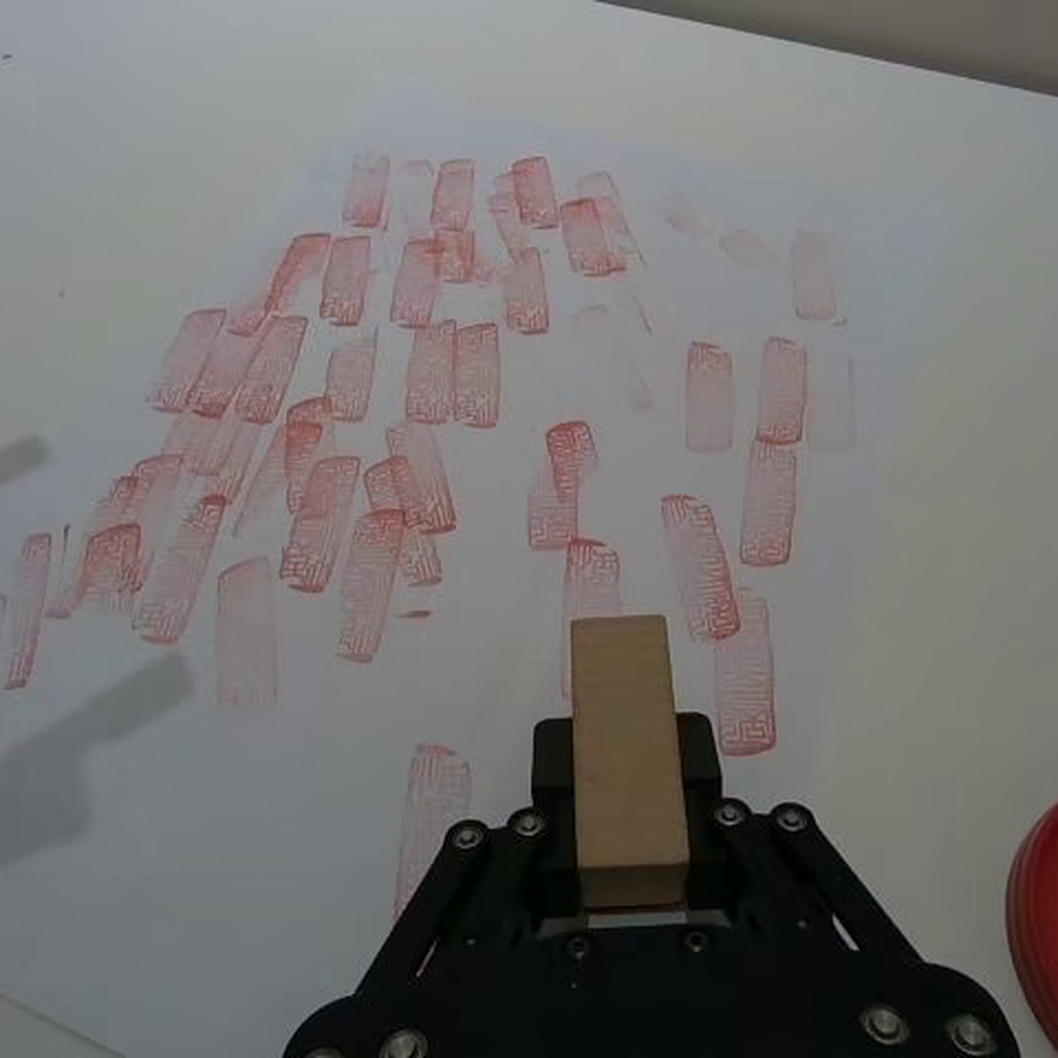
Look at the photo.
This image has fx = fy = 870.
At full length, the small light-tan wooden stamp block measures close to 51mm.
Taking depth into account, the paper near (525, 380) and the small light-tan wooden stamp block near (633, 838) are 117mm apart.
Of the paper and the small light-tan wooden stamp block, the camera is farther from the paper.
The physical width of the small light-tan wooden stamp block comes out to 18mm.
